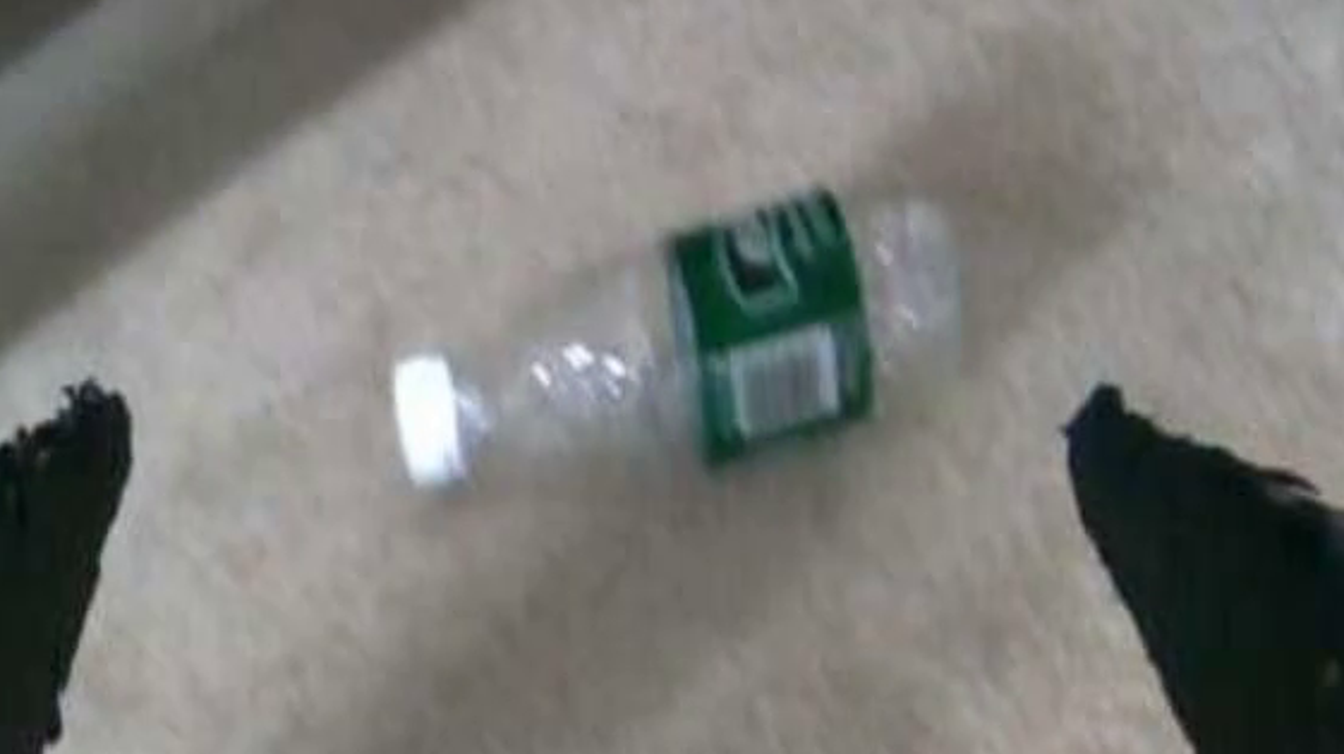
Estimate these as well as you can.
What's the physical length of the small bottle?
0.181 m.
